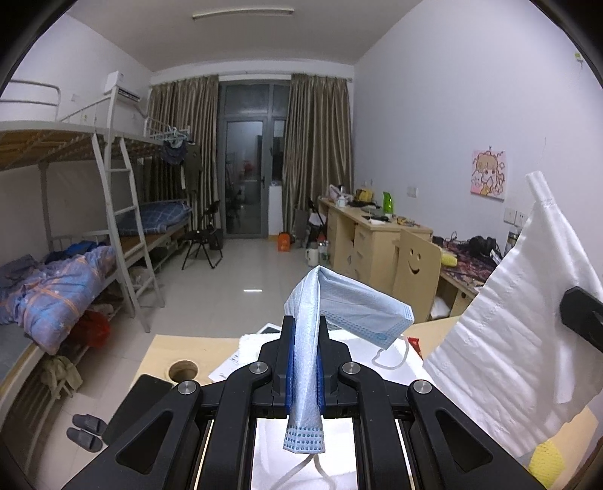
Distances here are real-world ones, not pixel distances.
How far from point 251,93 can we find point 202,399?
4010mm

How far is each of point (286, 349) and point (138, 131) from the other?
160.34 inches

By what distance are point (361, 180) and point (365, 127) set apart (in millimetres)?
789

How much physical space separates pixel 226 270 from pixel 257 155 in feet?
6.293

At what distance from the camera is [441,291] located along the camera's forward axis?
98.4cm

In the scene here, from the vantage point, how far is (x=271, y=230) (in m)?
3.682

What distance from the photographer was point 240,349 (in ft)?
0.690

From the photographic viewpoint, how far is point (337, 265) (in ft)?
8.630

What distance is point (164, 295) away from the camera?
6.334 feet

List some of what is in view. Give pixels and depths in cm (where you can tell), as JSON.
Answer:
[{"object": "light blue face mask", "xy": [339, 305], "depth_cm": 13.6}, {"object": "white plastic bag", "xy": [516, 332]}]

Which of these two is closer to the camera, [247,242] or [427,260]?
[427,260]

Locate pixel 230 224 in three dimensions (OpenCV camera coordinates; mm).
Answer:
(-1190, -620, 3640)

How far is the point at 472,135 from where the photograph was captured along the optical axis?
1076 mm

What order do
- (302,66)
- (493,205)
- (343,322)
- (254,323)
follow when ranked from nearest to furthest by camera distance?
(343,322) → (493,205) → (254,323) → (302,66)

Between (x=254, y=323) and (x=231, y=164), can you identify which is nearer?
(x=254, y=323)

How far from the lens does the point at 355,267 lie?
1985mm

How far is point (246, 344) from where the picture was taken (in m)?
0.219

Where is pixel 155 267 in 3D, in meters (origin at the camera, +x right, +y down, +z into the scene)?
(-1.656, 0.057, 2.241)
